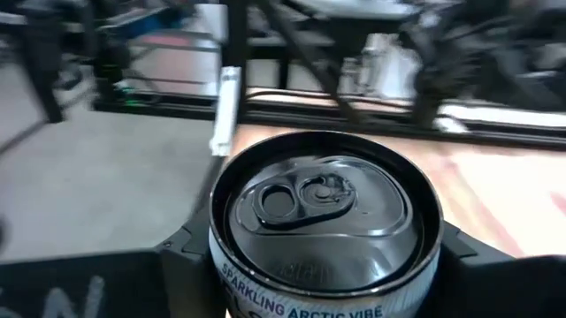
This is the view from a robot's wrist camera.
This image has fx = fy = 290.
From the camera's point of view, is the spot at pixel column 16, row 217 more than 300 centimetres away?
No.
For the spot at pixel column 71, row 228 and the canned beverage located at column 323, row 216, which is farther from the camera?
The spot at pixel column 71, row 228, by depth.
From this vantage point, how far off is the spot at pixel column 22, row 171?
Estimated at 144.8 centimetres.
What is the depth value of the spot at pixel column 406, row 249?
Roughly 6.7 centimetres from the viewpoint.
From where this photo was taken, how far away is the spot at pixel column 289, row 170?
I'd estimate 8.3 centimetres.
